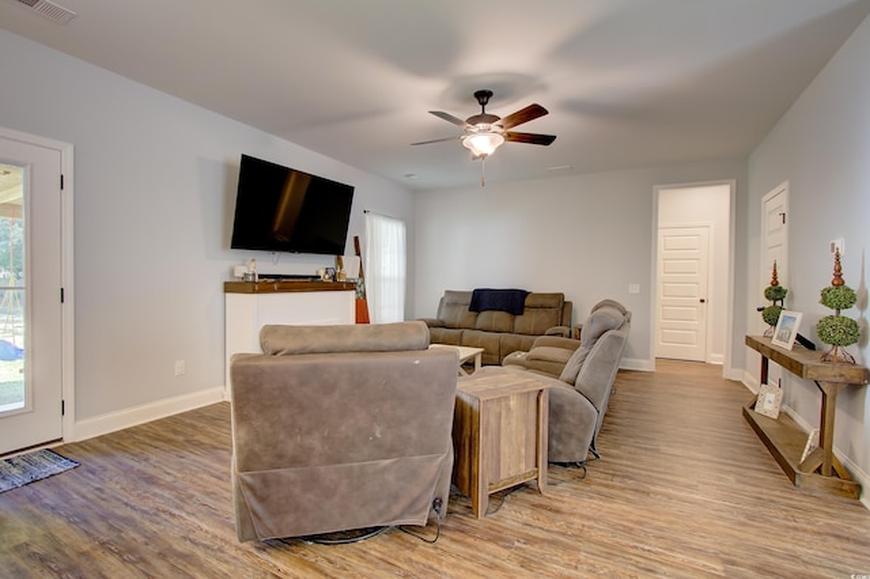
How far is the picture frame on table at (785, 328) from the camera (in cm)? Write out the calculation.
Edge pixels: (792, 311), (781, 348)
Actual size ≈ 27.4 cm
Size in the image = √((792 − 781)² + (348 − 311)²) = 39 px
Focal length ≈ 430 px
Depth = focal length × actual size ÷ size in the image = 430 × 27.4 ÷ 39 = 302.1 cm
